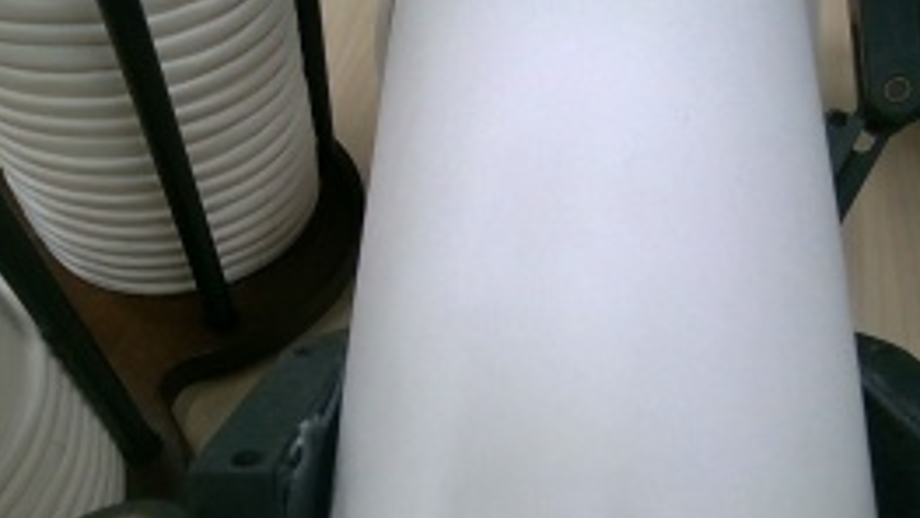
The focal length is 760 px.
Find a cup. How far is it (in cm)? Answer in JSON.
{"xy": [603, 292], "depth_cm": 6.3}
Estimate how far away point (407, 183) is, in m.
0.076
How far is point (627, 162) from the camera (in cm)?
6.7
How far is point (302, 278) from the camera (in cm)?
20.0
